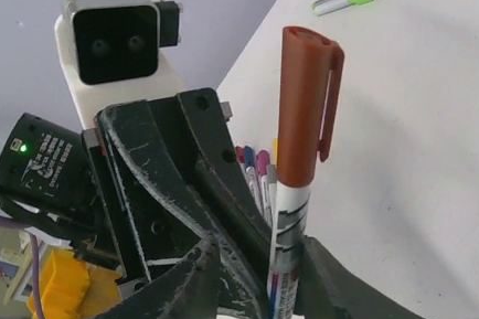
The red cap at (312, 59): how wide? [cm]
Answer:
Around 1.4 cm across.
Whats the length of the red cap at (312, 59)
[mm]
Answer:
It comes to about 40 mm.
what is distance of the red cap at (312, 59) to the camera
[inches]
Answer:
Depth: 3.9 in.
